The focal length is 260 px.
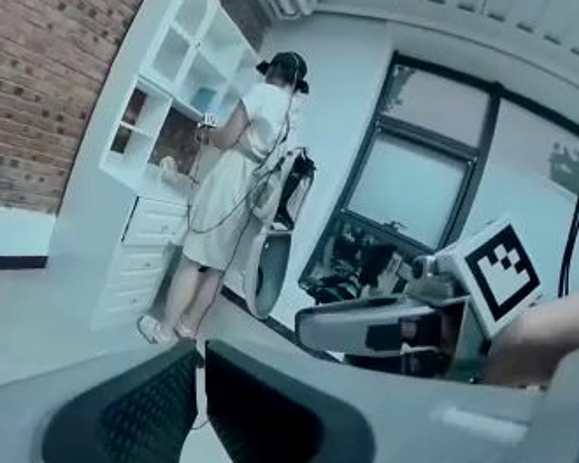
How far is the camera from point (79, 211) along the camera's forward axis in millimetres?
1057

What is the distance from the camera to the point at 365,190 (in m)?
2.342

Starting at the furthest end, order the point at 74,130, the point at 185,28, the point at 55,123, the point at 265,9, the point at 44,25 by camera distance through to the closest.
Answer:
the point at 265,9, the point at 185,28, the point at 74,130, the point at 55,123, the point at 44,25

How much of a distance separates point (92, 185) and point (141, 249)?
0.423m

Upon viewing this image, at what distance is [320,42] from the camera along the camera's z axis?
214.9 centimetres

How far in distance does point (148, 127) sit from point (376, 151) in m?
1.881

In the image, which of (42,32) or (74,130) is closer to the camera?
(42,32)

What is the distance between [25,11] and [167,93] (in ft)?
2.756

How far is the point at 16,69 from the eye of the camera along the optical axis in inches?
25.11

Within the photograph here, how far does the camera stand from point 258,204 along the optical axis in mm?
1241

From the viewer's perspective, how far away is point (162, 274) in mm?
1304

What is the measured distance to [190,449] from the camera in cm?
81.5

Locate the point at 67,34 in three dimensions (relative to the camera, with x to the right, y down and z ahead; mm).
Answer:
(-1013, -977, 776)

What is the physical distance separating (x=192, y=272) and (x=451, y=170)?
7.175 ft

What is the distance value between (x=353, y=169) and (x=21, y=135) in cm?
236.0

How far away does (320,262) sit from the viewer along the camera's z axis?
2.360 meters

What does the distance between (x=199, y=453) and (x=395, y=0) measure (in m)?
3.274

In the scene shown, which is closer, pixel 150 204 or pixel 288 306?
pixel 150 204

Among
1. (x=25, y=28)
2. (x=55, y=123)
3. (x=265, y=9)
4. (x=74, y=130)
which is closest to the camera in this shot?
(x=25, y=28)

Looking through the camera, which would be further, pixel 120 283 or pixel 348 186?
pixel 348 186

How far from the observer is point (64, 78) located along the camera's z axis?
2.852 ft

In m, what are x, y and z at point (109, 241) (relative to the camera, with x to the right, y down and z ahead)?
(-0.771, 0.055, 0.973)

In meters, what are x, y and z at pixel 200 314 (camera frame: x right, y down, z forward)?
(-0.482, 0.484, 1.416)
